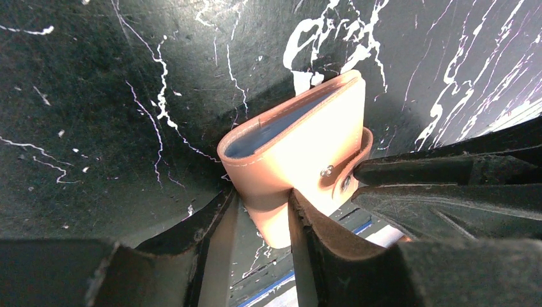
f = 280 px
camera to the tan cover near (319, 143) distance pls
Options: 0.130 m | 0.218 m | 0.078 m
0.130 m
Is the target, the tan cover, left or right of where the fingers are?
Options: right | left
right
